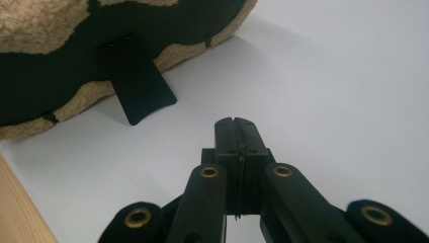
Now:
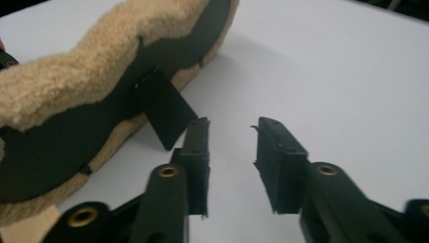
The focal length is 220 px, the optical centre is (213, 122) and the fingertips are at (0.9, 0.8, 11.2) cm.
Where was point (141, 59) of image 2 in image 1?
[103, 20]
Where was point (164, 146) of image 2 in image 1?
[129, 121]
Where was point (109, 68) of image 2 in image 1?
[46, 20]
